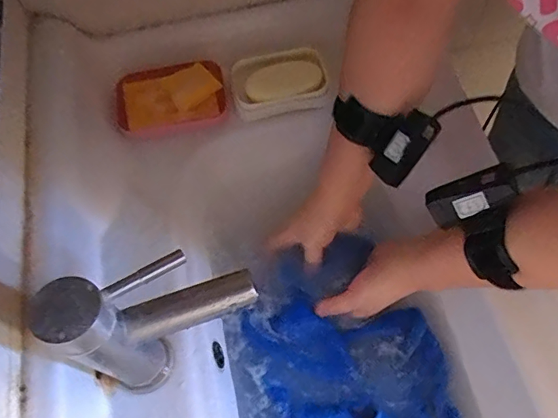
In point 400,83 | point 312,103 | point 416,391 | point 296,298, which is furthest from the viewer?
point 312,103

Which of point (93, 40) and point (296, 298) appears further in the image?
point (93, 40)

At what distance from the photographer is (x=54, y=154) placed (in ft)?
1.629

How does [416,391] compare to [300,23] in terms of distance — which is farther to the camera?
[300,23]

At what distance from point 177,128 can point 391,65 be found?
0.263 m

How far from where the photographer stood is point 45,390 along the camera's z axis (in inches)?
14.09

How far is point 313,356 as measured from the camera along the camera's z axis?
1.617ft

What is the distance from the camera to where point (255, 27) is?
0.602 meters

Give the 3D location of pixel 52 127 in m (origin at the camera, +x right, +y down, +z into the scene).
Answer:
(-0.238, -0.085, 0.507)

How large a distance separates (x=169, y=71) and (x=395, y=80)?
0.937 feet

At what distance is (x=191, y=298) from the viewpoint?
0.357 meters

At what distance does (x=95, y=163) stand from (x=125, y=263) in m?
0.114

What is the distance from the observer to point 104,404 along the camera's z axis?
0.422m

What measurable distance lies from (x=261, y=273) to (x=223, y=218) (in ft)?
0.268

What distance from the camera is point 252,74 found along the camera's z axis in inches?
22.65

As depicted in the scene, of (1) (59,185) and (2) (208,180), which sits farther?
(2) (208,180)

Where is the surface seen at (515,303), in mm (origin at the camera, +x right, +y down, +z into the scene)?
(240, 96, 464)

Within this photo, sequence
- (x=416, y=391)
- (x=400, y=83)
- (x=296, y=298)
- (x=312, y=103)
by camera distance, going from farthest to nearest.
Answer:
(x=312, y=103) > (x=296, y=298) > (x=416, y=391) > (x=400, y=83)

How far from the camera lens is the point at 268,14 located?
60.7 centimetres

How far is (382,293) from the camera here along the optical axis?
0.462 m

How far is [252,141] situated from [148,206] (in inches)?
5.78

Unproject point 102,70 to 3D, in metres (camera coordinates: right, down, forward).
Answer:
(-0.206, -0.162, 0.565)

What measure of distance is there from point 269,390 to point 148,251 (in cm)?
19.9
